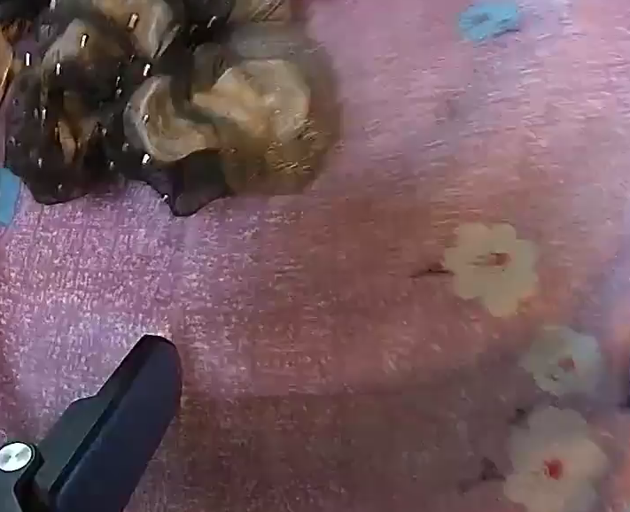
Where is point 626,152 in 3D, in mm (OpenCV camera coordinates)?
(88, -28, 134)

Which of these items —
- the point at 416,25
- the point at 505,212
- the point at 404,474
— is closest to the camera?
the point at 404,474

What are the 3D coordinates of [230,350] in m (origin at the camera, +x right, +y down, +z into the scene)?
(-0.021, 0.023, 0.131)

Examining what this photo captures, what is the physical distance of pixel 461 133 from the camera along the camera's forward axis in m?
0.15

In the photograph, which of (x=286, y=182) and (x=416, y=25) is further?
(x=416, y=25)

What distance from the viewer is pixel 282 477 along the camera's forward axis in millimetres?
116

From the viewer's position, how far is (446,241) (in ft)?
0.44

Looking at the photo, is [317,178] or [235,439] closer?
[235,439]

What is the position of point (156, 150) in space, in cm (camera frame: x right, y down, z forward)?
(-3.9, -2.4, 12.6)

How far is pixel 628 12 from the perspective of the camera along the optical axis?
15.8 cm

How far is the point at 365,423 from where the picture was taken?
0.388ft

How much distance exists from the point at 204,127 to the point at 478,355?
85mm

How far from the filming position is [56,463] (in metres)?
0.07

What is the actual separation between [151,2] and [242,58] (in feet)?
0.10

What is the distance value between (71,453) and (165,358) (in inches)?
1.38

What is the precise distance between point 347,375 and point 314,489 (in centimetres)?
2.8

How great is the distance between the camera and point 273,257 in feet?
0.46

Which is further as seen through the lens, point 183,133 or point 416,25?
point 416,25

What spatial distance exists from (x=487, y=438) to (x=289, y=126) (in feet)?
0.29

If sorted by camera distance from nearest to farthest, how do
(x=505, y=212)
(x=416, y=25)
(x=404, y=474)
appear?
(x=404, y=474) → (x=505, y=212) → (x=416, y=25)

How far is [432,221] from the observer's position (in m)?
0.14

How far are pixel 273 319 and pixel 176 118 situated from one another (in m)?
0.05

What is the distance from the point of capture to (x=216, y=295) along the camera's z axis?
138 millimetres
